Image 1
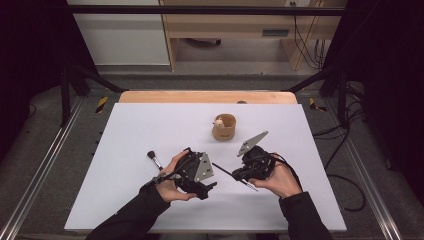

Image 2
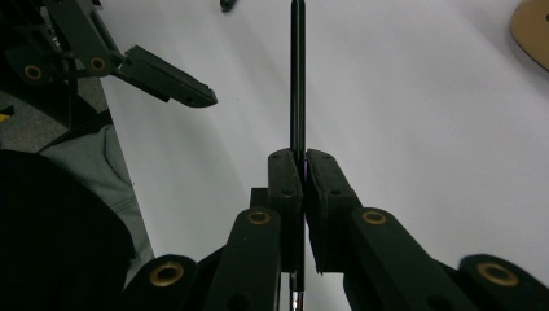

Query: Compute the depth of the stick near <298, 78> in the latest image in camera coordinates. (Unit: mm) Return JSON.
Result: {"estimate_mm": 91}
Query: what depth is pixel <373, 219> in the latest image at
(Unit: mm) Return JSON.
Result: {"estimate_mm": 70}
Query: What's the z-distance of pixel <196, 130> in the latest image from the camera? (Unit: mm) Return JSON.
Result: {"estimate_mm": 228}
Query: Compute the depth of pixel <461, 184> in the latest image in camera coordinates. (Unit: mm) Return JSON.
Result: {"estimate_mm": 186}
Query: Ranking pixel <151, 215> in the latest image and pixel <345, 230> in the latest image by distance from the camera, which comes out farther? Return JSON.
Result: {"estimate": "pixel <151, 215> in the latest image"}
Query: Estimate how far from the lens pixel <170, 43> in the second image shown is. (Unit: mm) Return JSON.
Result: {"estimate_mm": 257}
